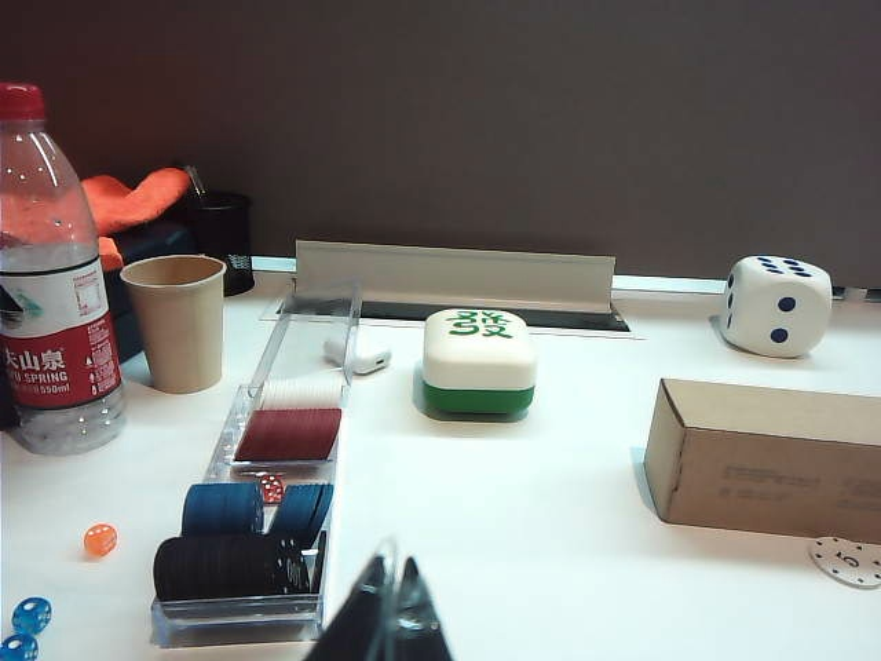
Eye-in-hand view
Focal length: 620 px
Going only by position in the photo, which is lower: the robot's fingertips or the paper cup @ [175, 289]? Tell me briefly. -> The robot's fingertips are lower in the photo.
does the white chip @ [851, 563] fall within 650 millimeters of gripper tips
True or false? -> true
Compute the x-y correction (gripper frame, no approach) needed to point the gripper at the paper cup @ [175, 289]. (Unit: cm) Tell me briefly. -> You'd move 19.3 centimeters left and 11.2 centimeters down.
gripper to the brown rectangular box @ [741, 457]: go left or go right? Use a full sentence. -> Measured against the claw, the brown rectangular box @ [741, 457] lies right.
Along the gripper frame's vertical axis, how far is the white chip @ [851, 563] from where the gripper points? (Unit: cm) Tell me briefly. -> The gripper should go 20.8 centimeters down.
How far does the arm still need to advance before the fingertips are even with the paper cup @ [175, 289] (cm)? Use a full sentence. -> Ignoring sideways offset, the paper cup @ [175, 289] is ahead of the fingertips along the gripper's axis by 34.2 centimeters.
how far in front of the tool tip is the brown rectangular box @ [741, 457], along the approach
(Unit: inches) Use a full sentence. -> For the fingertips to be even with the brown rectangular box @ [741, 457], the arm must advance 8.5 inches.
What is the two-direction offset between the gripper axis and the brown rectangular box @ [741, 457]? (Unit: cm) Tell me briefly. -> It's 17.3 centimeters right and 15.8 centimeters down.
